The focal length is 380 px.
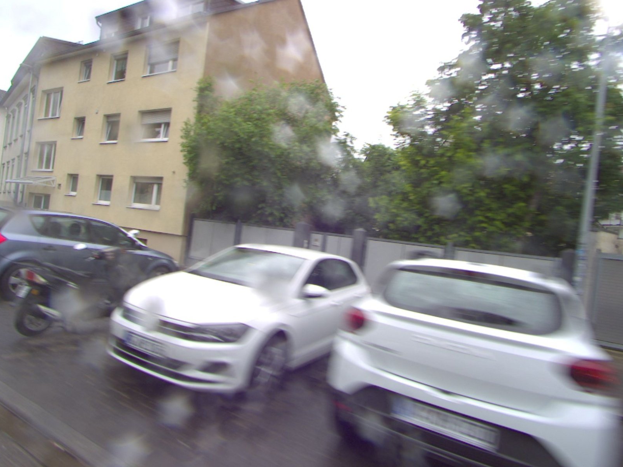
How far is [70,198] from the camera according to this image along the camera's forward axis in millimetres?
18043

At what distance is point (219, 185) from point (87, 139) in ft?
30.5

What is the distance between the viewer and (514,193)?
30.0 ft

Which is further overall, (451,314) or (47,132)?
(47,132)

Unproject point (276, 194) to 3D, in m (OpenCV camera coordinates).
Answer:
(-1.10, -1.19, 12.17)

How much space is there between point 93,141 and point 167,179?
559 cm

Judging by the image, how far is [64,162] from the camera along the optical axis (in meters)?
18.6

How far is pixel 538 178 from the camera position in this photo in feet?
30.2

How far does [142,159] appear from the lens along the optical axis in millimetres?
15596

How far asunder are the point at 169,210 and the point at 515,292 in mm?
13848

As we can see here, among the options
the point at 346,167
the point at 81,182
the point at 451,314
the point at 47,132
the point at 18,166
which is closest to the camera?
the point at 451,314

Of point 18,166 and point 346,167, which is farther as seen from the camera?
point 18,166

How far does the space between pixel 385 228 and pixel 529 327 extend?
30.9 feet

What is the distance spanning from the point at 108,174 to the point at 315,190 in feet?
33.3

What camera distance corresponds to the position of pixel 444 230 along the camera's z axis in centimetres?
1000

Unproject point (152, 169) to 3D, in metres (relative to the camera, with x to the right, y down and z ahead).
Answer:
(-6.35, -2.45, 15.25)

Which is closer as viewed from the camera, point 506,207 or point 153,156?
point 506,207

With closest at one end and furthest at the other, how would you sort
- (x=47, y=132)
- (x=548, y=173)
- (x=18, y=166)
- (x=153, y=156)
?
(x=548, y=173), (x=153, y=156), (x=47, y=132), (x=18, y=166)

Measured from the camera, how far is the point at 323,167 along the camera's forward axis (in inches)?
492

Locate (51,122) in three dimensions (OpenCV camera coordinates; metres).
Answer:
(-13.22, -5.46, 19.46)

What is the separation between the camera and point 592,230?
812 cm

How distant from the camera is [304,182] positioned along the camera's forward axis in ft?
41.5

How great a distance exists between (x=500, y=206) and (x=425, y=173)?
1983mm
